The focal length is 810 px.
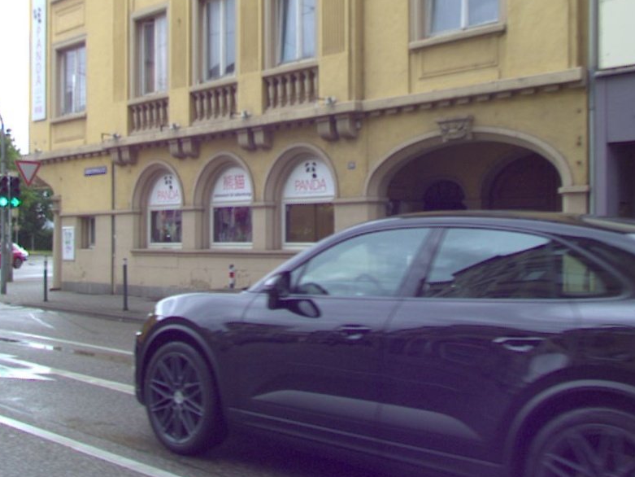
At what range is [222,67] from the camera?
1720 cm

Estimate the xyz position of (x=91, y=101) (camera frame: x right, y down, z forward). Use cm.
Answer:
(-589, -346, 2054)

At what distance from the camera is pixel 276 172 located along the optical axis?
53.7 ft

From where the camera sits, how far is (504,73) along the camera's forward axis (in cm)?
1295

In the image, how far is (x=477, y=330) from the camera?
4.02 meters

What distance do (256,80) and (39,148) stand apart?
29.1 feet

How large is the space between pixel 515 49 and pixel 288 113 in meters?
4.54

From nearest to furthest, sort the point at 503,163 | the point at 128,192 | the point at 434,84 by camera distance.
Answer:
the point at 434,84 → the point at 503,163 → the point at 128,192

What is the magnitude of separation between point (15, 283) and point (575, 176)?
63.2 ft

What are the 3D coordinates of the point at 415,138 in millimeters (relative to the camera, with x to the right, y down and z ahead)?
(1645, -1659, 14060)

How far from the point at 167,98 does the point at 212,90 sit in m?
1.46

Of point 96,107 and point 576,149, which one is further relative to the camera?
point 96,107

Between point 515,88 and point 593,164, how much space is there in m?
1.66

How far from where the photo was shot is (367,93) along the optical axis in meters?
14.7

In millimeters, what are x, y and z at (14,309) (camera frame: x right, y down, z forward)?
(-6429, 1467, 16640)

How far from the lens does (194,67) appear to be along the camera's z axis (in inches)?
691

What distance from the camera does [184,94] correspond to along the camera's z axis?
57.9 feet

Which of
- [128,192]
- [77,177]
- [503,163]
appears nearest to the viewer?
[503,163]

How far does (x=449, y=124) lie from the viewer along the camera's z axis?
44.3 feet

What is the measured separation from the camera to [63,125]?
21.5m

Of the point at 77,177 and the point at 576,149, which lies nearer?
the point at 576,149

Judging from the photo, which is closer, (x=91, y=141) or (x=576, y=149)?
(x=576, y=149)

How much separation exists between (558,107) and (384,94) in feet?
9.99
